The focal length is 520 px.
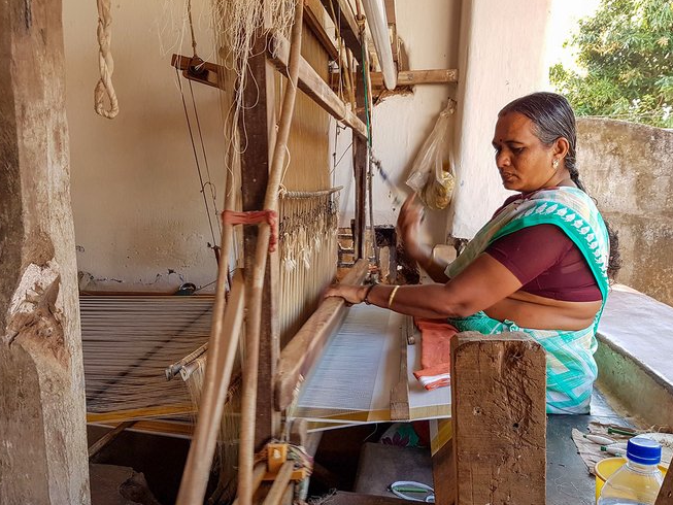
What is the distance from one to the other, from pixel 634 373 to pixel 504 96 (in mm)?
2110

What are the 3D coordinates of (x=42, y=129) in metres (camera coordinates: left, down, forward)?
(0.48, -0.20, 0.85)

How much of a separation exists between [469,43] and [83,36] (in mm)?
2753

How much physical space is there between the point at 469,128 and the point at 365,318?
75.6 inches

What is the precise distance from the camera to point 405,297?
1.65 metres

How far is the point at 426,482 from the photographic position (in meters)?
1.71

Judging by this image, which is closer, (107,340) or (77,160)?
(107,340)

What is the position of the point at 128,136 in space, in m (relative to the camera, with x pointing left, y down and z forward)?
(1.56, -0.87, 3.87)

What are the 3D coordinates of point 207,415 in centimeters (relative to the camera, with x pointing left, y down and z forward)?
(19, 24, 77)

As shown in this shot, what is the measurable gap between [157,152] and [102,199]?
592 mm

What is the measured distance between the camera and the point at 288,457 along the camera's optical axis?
3.71 feet

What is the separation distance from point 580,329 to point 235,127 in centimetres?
117

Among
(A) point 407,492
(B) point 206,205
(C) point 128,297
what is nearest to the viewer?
(A) point 407,492

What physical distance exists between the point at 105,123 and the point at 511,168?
3302 millimetres

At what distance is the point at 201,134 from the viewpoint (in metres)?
3.79

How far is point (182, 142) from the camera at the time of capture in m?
3.84

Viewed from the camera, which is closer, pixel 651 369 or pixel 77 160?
pixel 651 369

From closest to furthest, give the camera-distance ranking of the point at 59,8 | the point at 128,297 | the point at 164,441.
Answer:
the point at 59,8 < the point at 164,441 < the point at 128,297

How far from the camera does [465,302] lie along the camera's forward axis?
1.49 meters

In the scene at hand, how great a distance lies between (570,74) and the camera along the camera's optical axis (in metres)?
7.86

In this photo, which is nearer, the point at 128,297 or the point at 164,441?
the point at 164,441

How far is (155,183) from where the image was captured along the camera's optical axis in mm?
3907

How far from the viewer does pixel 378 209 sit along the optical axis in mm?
3913
